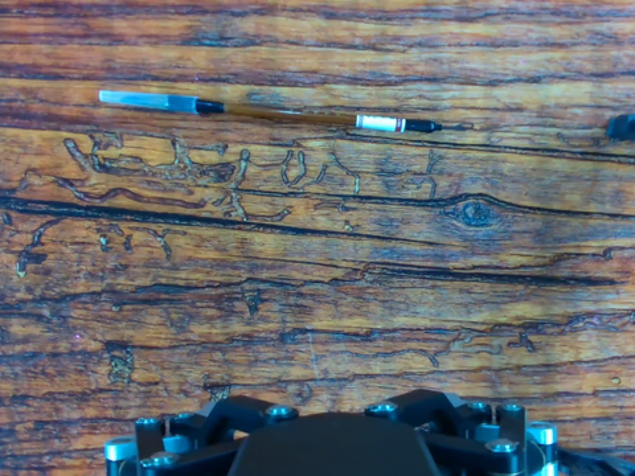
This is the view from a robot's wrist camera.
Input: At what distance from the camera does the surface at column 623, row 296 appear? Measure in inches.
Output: 17.5 inches.
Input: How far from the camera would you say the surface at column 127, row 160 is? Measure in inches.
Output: 17.7 inches.
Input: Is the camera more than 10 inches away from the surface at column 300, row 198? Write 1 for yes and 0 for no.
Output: 1
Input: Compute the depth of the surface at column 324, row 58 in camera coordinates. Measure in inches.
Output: 17.6 inches.
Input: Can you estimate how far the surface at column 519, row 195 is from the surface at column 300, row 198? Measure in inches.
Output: 6.5 inches.
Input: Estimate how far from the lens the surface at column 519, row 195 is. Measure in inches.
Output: 17.6 inches.
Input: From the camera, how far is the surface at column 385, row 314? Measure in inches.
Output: 17.6 inches.
